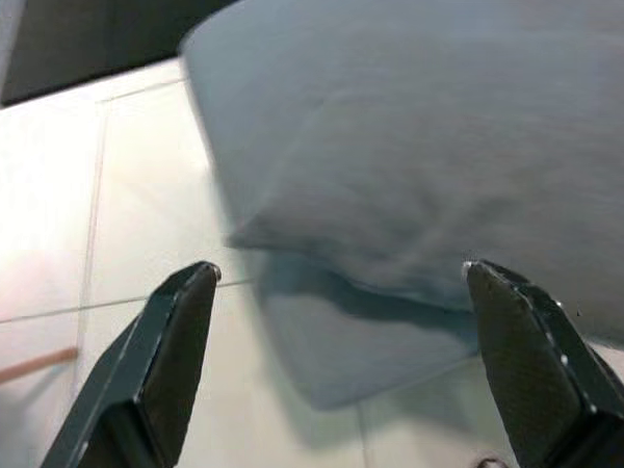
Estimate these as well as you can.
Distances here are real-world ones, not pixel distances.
| dist the point at (313, 131) to the point at (434, 189) | 93 millimetres |
| the point at (320, 175) or the point at (529, 289) in front | The point at (529, 289) |
| the point at (434, 189) distance to camera | 236 millimetres |
| the point at (355, 104) observed depth | 279 millimetres |
| depth at the point at (352, 244) | 254 millimetres |
| range the point at (529, 289) to the point at (352, 244) | 168 millimetres |
| the point at (389, 170) z distance from camera | 249 millimetres |
| the point at (313, 131) camera distance | 283 millimetres |
